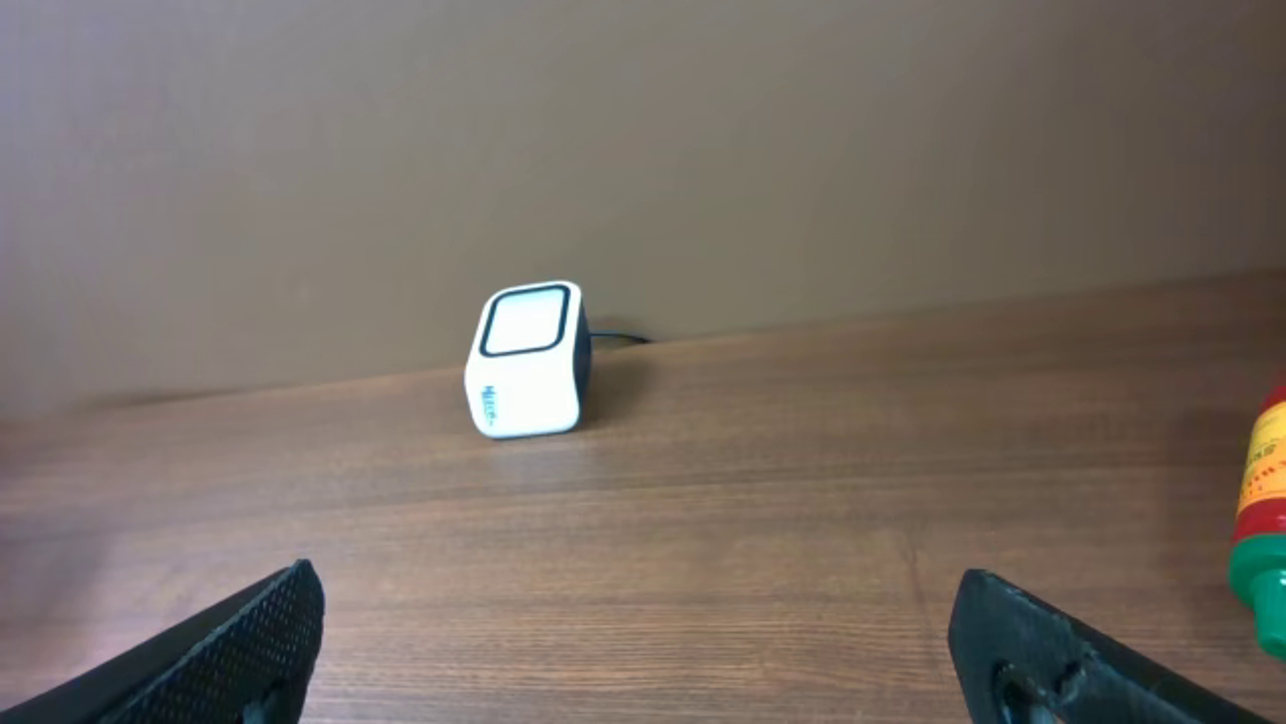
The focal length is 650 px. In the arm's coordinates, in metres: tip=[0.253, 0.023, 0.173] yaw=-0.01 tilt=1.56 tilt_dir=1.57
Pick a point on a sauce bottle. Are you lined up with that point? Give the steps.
Sauce bottle: at (1260, 523)
Where the gripper would land if lowered vertically: below the image
Offset right in the image ≈ 0.238 m
Offset up in the image ≈ 0.146 m
Image right, in the arm's axes = (cos(yaw), sin(yaw)) = (cos(-0.01), sin(-0.01)) = (1.000, -0.010)
Image up, in the arm's axes = (-sin(yaw), cos(yaw)) = (0.010, 1.000)
Move = offset right × image right + offset up × image up = 0.238 × (1.000, -0.010) + 0.146 × (0.010, 1.000) = (0.239, 0.144) m
Goal = tip + move = (0.253, 0.023) + (0.239, 0.144) = (0.492, 0.167) m
Distance to move = √(0.239² + 0.144²) = 0.279 m
Lined up (within 0.02 m)? 0.279 ≥ 0.02, so no
